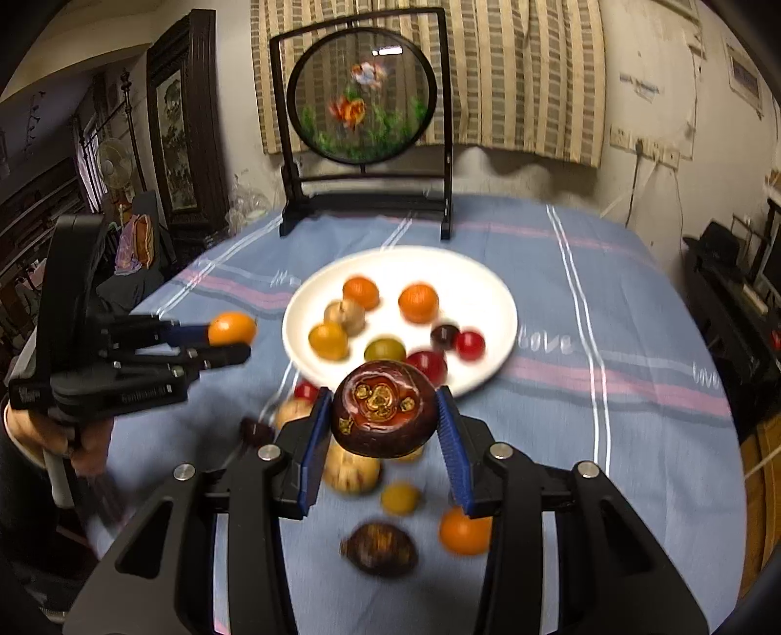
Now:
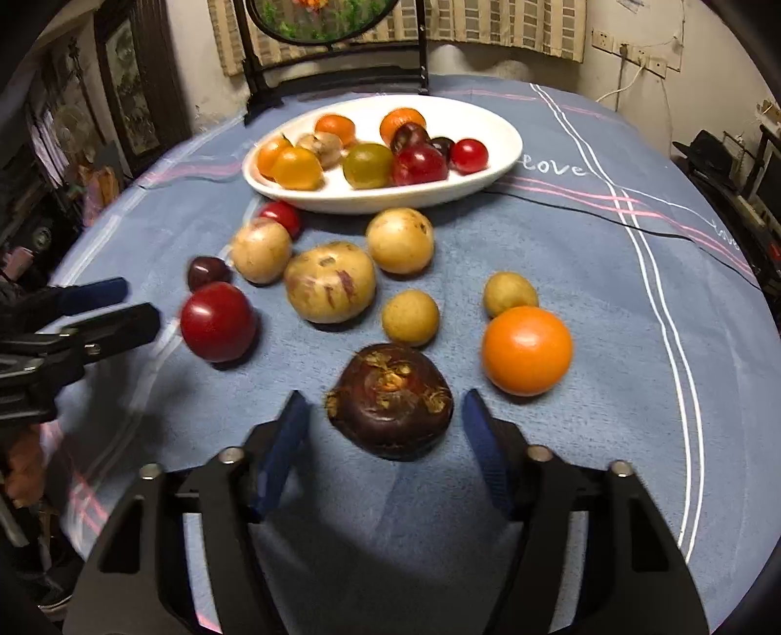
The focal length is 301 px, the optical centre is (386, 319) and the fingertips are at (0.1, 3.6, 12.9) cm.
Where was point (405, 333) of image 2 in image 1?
[394, 511]
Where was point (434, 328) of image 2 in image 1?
[414, 507]
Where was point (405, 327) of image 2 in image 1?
[394, 507]
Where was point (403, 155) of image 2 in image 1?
[412, 357]
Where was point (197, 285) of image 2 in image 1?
[248, 441]
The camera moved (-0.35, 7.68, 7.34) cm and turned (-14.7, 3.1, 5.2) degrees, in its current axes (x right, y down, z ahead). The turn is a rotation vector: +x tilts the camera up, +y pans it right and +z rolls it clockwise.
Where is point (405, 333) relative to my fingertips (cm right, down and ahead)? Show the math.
Match in image 1: (394, 511)
Lens distortion: too large to triangulate
Estimated depth ≈ 13.1 cm
Right of the camera = (x - centre x) · depth / focal length = (405 - 386) · 13.1 / 301 = 0.8 cm
Down from the camera = (y - centre y) · depth / focal length = (333 - 319) · 13.1 / 301 = 0.6 cm
Offset = (right, down, depth) - fingertips = (0.8, 0.6, 13.1) - (0.1, 3.6, 12.9) = (0.7, -3.0, 0.2) cm
Would closing now pinch that exact spot? no
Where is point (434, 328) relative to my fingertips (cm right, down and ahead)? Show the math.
Match in image 1: (414, 507)
Lens distortion: too large to triangulate
Estimated depth ≈ 13.4 cm
Right of the camera = (x - centre x) · depth / focal length = (434 - 386) · 13.4 / 301 = 2.1 cm
Down from the camera = (y - centre y) · depth / focal length = (328 - 319) · 13.4 / 301 = 0.4 cm
Offset = (right, down, depth) - fingertips = (2.1, 0.4, 13.4) - (0.1, 3.6, 12.9) = (2.0, -3.2, 0.5) cm
Would closing now pinch that exact spot? no
